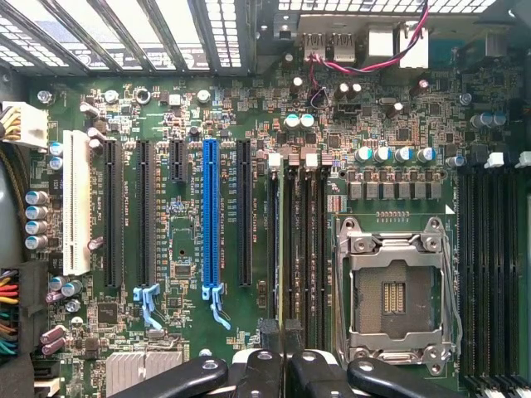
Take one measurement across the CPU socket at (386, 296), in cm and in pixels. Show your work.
Physical span: about 6.6 cm
Edge pixels: (343, 296), (445, 296)
Apparent span = 445 - 343 = 102 px
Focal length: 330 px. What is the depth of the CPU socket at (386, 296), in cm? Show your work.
Distance = focal length * physical span / apparent span = 330 * 6.6 / 102 = 21.4 cm
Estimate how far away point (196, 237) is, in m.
0.210
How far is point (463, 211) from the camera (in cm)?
21.3
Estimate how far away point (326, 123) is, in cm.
21.3
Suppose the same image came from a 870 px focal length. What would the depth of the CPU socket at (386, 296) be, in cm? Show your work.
Distance = focal length * physical span / apparent span = 870 * 6.6 / 102 = 56.3 cm
